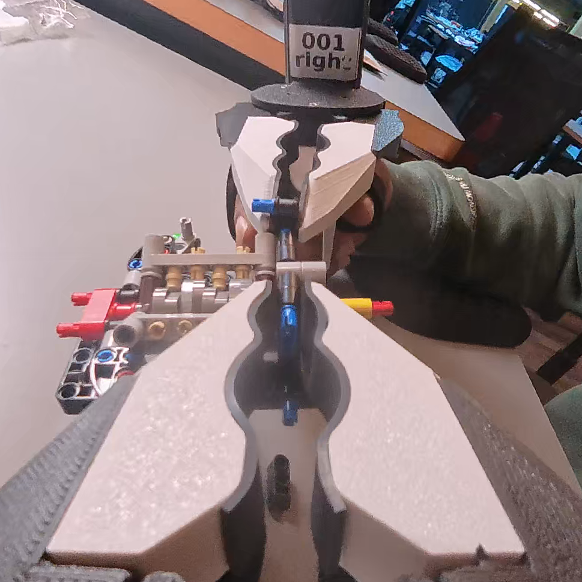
Is pixel (467, 369) nearer the camera than pixel (246, 161), or is it the reverse? -> pixel (246, 161)
How much distance separates the camera from pixel (417, 297)? -> 14.1 inches
Is pixel (378, 32) farther from the camera than pixel (75, 438), or is it the other way around? -> pixel (378, 32)
I want to know how far pixel (391, 426) is from the camera. -> 3.2 inches
How far apart, point to point, are pixel (391, 426) and pixel (241, 418)? -> 1.0 inches
What distance is pixel (241, 418) from the camera at? -> 3.3 inches
how far is pixel (378, 32) from pixel (467, 369) in real life -> 43.9 inches
